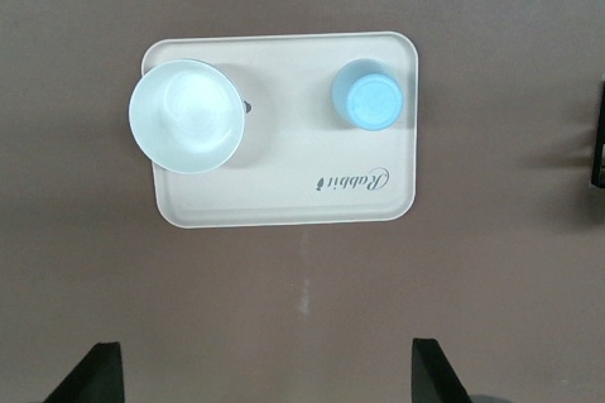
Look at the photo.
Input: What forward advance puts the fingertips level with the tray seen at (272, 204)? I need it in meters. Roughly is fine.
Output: 0.43 m
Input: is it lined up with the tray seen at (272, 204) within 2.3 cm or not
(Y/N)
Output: N
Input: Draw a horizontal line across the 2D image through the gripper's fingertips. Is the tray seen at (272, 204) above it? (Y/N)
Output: Y
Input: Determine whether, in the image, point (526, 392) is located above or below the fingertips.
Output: below
